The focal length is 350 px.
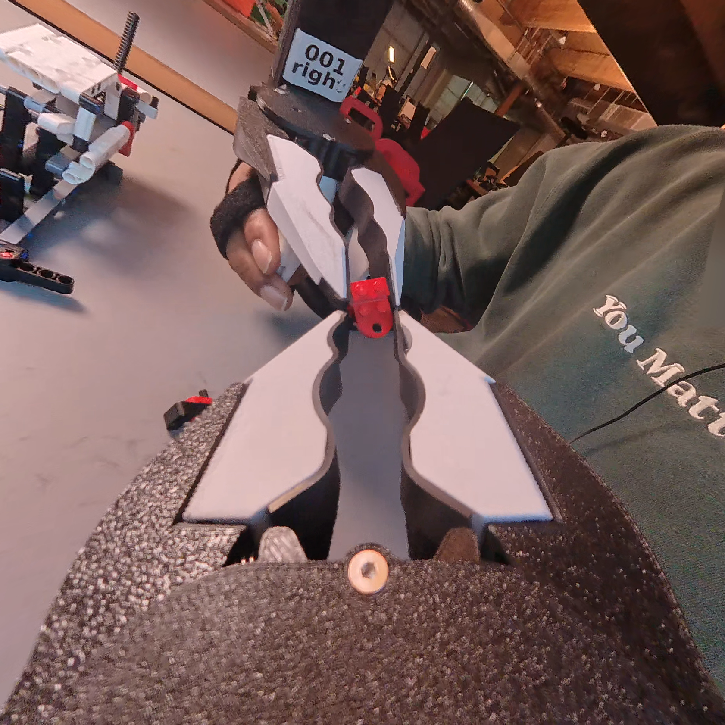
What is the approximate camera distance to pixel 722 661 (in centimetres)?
14.5

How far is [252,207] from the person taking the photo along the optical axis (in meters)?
0.182

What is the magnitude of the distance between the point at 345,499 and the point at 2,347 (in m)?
0.188

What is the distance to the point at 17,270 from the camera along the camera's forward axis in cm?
18.8

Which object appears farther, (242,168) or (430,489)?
(242,168)

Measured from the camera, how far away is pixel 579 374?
0.217 meters

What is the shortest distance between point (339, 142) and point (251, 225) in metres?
0.071

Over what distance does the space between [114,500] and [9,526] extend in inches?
1.21

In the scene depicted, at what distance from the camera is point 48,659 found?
5.0cm

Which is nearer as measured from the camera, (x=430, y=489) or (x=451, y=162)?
(x=430, y=489)

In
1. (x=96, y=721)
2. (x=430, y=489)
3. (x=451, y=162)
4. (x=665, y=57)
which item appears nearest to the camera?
(x=96, y=721)

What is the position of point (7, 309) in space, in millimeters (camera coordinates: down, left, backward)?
(-27, 177, -183)

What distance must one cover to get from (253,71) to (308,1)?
2.762 ft

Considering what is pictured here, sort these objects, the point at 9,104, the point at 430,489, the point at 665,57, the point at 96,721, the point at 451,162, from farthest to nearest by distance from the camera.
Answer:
the point at 665,57
the point at 451,162
the point at 9,104
the point at 430,489
the point at 96,721

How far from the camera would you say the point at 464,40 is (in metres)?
4.760

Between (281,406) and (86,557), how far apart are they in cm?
4.4

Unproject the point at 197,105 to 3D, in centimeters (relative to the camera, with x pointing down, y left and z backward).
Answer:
(-37.5, 23.7, -50.6)

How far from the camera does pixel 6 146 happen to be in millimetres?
211

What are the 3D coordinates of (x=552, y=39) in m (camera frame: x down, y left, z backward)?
(-4.593, -2.725, -4.657)

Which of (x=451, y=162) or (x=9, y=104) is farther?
(x=451, y=162)

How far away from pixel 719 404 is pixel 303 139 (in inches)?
10.15

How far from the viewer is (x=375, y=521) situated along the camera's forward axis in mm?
218

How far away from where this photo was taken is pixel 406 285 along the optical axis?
0.431 meters
